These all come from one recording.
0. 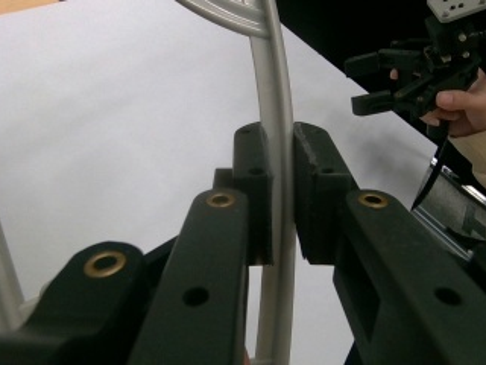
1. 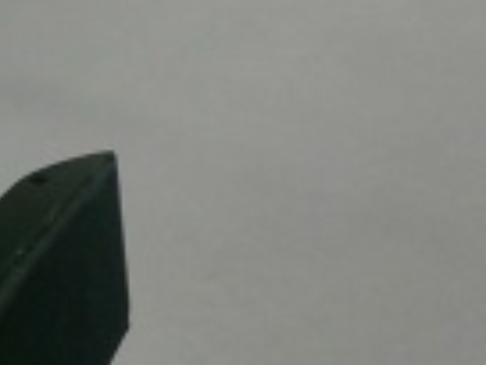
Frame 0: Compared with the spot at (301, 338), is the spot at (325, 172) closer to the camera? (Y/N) Y.
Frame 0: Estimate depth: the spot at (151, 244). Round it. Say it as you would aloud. Twenty-nine centimetres.
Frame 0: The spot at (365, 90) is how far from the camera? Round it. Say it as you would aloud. Fifty-four centimetres.
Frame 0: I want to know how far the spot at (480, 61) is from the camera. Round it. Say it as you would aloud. Thirty-two centimetres.
